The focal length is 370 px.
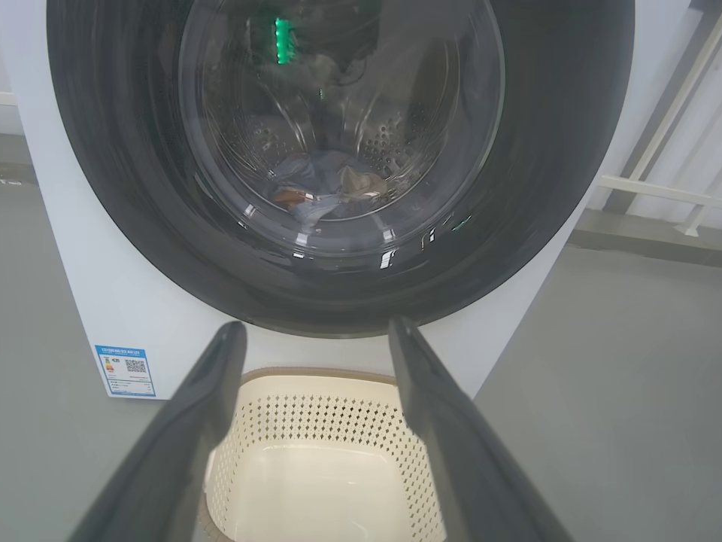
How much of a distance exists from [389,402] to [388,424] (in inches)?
1.68

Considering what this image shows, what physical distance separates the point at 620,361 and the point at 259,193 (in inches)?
38.37

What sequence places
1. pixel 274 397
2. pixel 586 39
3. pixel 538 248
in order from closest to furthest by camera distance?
pixel 586 39, pixel 538 248, pixel 274 397

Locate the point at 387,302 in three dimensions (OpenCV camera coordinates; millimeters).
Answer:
(31, 37, 431)

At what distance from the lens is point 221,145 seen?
0.377m

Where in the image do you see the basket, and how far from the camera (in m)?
(311, 379), 0.517 m

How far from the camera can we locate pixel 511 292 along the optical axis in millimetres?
501

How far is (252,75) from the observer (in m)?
0.345

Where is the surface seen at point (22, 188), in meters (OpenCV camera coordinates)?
(-1.026, -0.255, 1.015)

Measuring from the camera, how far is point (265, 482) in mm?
511

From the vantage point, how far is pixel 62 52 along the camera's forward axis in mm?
268

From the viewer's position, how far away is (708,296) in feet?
4.375

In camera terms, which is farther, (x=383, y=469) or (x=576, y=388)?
(x=576, y=388)

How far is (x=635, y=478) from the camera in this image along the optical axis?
650 millimetres

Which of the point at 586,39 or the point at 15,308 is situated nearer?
the point at 586,39

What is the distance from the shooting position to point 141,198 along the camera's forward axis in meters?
0.350

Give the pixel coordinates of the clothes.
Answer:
(329, 187)

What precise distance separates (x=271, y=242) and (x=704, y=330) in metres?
1.376

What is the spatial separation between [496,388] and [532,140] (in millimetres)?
561
